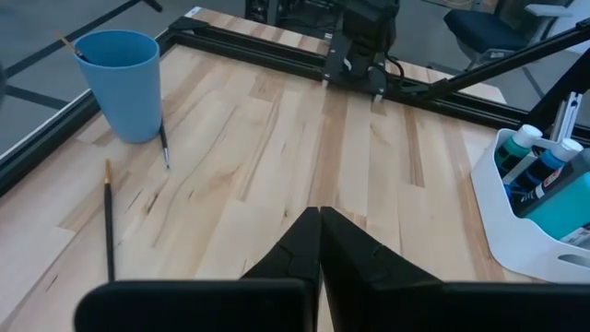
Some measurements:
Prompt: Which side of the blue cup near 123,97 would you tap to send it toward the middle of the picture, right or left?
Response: left

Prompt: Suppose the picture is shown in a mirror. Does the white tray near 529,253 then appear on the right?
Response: no

